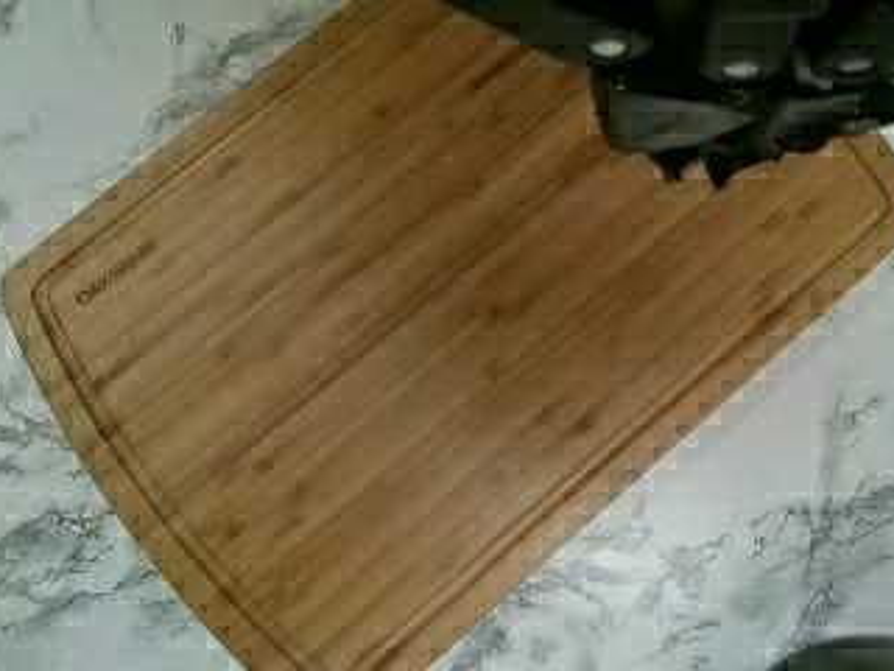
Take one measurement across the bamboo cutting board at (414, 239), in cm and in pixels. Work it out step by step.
Actual span ≈ 29.6 cm
Endpoints: (263, 70), (631, 480)
Span in the image = √((631 - 263)² + (480 - 70)²) = 551 px
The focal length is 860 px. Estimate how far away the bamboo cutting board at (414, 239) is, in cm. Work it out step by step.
Distance from the camera = focal length × actual span / span in the image = 860 × 29.6 / 551 = 46.2 cm
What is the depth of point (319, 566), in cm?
42.2
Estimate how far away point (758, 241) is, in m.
0.443
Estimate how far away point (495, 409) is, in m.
0.432
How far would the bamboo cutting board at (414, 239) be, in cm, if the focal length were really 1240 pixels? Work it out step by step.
Distance from the camera = focal length × actual span / span in the image = 1240 × 29.6 / 551 = 66.6 cm
